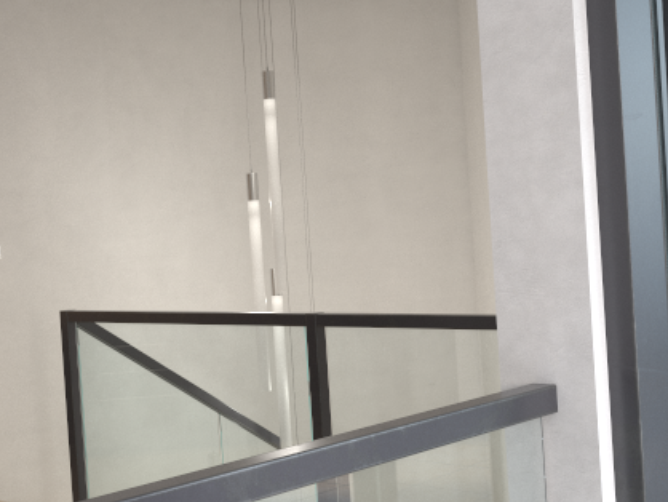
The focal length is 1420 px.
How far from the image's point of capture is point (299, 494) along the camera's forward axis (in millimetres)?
2040

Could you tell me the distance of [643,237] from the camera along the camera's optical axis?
2476mm

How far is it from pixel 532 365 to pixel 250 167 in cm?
634

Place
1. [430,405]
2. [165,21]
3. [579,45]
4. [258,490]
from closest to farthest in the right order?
1. [258,490]
2. [579,45]
3. [430,405]
4. [165,21]

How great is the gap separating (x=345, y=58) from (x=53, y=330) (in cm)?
263

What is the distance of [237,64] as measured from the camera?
871 centimetres

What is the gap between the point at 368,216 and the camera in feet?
29.5

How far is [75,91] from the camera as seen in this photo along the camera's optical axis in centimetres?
777

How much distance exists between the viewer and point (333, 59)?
894 cm

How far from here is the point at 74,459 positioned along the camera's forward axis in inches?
257

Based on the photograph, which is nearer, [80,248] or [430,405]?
[430,405]

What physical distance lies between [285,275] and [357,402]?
5.83ft

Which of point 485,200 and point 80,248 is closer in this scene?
point 80,248

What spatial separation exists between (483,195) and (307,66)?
1.42m

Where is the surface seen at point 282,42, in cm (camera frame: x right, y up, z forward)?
(-33, 132, 891)

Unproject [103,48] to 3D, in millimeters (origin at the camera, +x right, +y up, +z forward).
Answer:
(-1292, 1132, 7925)

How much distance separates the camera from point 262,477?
195 cm

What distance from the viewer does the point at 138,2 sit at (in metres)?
8.12

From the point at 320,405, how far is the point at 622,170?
10.4 ft

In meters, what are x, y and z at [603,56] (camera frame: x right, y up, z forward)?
(0.47, 0.34, 2.45)

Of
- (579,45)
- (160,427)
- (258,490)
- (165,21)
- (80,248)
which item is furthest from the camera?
(165,21)

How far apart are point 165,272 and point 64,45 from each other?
143 cm
